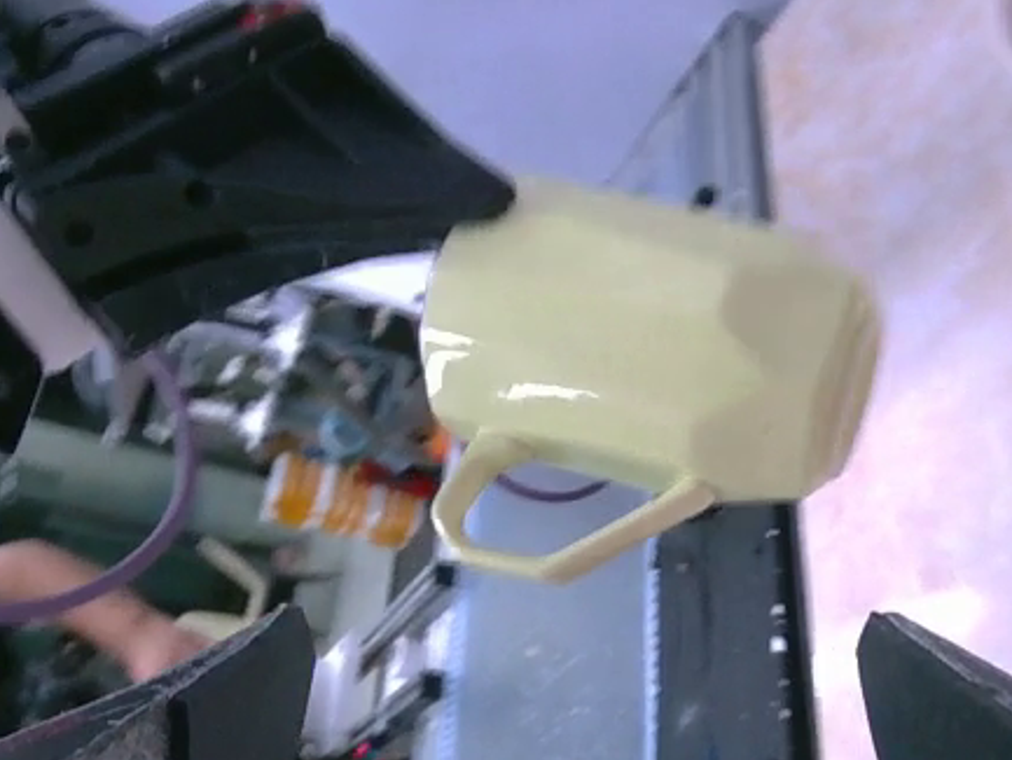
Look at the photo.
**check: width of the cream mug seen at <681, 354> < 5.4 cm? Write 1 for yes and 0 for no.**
0

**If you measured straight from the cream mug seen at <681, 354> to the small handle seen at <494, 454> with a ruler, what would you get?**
6 cm

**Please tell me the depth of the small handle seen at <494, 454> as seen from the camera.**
26 cm

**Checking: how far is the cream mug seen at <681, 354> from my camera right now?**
23 cm

